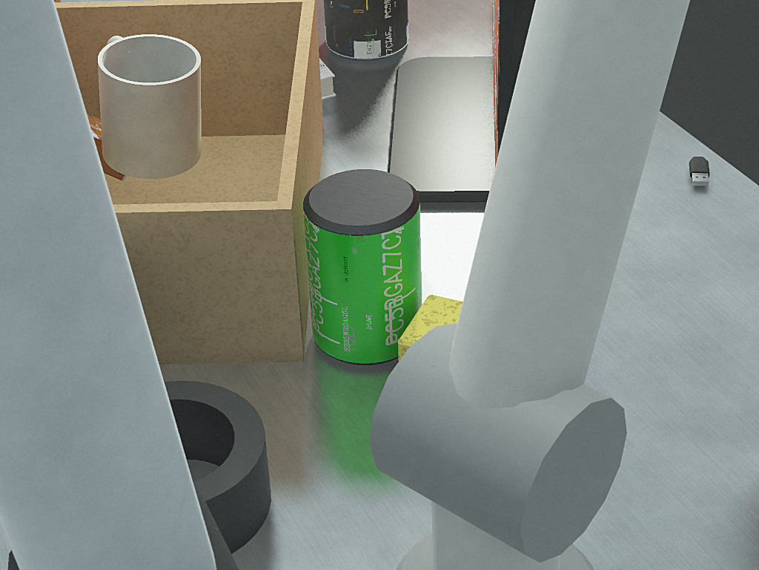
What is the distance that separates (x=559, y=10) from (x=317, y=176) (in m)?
0.541

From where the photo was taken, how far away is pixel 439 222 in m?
1.141

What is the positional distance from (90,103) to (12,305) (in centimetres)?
75.9

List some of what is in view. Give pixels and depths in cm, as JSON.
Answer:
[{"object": "mug", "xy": [150, 112], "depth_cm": 106.9}, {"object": "can", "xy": [362, 263], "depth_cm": 95.4}]

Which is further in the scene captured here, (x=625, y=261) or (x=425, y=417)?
(x=625, y=261)

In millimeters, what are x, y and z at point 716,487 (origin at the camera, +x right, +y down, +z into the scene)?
(198, 119, 903)

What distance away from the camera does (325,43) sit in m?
1.381

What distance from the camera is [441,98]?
1272 millimetres

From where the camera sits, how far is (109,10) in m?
1.184

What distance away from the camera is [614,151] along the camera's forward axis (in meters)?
0.659

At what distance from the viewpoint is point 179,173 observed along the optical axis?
3.638 ft

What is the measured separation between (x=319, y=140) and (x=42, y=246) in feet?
2.375

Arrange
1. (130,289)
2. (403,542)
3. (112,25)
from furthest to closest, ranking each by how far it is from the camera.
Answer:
(112,25) > (403,542) > (130,289)

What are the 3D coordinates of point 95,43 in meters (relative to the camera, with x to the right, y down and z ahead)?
(-0.222, -0.189, 1.201)

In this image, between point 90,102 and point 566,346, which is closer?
point 566,346

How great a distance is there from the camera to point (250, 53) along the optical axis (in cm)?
120.4

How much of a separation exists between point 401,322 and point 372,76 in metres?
0.395

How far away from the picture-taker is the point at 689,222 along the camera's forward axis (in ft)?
3.704
